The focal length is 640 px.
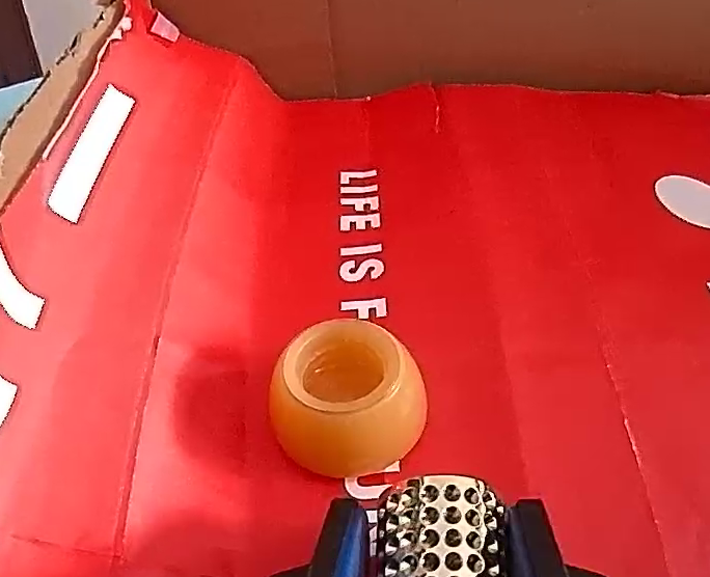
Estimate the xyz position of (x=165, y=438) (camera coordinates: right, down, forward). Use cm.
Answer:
(-4.3, 3.3, 13.7)

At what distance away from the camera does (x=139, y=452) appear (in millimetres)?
132

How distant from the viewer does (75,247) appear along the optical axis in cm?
15.7

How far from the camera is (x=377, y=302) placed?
179mm

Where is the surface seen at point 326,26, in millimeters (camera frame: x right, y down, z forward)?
(-13, -104, 240)

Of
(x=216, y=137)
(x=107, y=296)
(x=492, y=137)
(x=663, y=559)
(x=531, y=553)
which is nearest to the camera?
(x=531, y=553)

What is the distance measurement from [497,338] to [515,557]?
75 mm

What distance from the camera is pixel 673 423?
14.1cm

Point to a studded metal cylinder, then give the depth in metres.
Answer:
(440, 561), 0.104 metres

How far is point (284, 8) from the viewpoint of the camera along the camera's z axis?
0.770ft

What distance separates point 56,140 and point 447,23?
0.512 feet

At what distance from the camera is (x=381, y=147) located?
234mm

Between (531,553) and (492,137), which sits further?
(492,137)

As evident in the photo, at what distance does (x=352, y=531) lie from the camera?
0.104 m

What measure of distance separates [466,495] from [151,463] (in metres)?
0.069

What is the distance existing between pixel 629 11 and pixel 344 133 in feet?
0.421

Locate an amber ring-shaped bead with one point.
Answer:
(348, 402)

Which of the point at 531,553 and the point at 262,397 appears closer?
the point at 531,553

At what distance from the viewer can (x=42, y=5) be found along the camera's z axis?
3.873 ft
